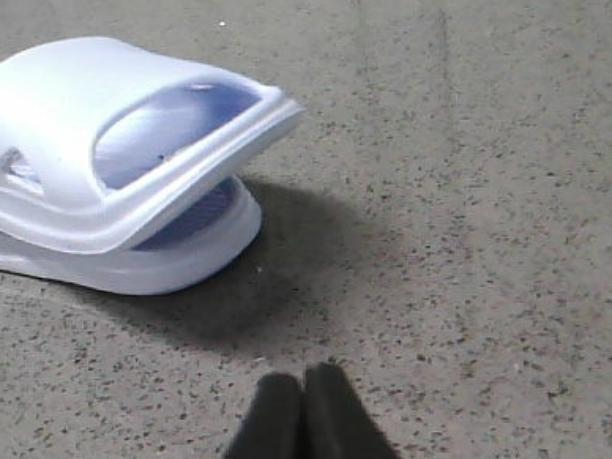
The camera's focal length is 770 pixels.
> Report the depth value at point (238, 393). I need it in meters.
0.28 meters
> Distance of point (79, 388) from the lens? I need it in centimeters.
30 centimeters
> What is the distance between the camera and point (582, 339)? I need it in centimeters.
26 centimeters
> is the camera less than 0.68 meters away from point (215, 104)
yes
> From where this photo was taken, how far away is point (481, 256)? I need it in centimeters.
31 centimeters
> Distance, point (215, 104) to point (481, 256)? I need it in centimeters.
12 centimeters
